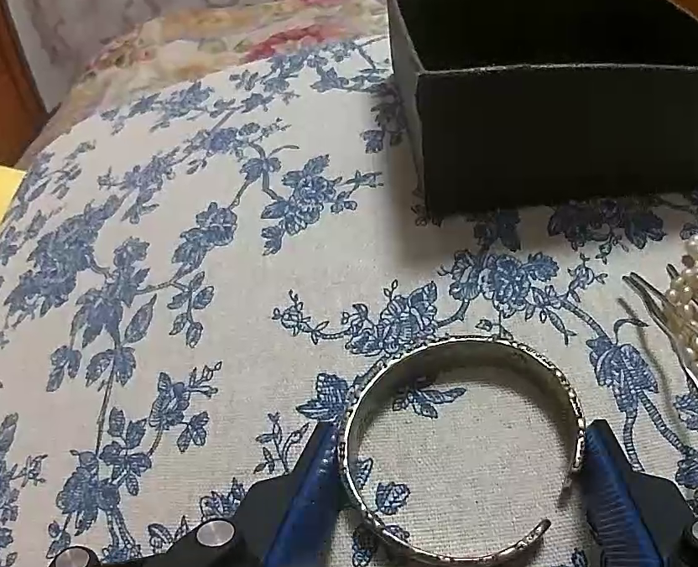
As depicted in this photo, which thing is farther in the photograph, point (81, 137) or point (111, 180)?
point (81, 137)

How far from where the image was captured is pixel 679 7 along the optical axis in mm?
171

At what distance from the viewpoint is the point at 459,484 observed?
0.118 meters

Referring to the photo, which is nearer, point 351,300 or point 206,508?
point 206,508

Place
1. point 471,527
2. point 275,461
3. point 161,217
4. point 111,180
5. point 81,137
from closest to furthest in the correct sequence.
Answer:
point 471,527 < point 275,461 < point 161,217 < point 111,180 < point 81,137

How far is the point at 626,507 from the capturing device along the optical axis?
0.076 meters

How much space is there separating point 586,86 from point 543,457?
0.361ft

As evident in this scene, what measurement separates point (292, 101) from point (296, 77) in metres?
0.030

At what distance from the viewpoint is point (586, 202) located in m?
0.174

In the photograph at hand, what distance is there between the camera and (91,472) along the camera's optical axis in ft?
0.450

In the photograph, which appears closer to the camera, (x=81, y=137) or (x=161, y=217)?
(x=161, y=217)

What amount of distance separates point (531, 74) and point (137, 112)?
0.805 ft

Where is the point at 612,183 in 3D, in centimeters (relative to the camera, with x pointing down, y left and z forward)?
(-3.8, -9.5, 16.8)

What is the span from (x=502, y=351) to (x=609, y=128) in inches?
3.30

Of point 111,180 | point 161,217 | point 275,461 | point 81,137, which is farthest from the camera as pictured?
point 81,137

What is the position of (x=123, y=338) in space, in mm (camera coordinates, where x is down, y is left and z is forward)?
(18, 80, 170)

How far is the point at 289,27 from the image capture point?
1.129 meters

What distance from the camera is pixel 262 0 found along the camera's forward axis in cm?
182.5

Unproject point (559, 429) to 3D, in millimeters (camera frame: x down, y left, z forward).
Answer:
(38, -54, 122)

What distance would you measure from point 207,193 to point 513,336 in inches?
5.58

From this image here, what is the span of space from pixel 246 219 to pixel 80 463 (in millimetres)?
108

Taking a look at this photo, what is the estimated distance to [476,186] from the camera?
0.169m

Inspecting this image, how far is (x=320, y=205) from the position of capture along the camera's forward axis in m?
0.196
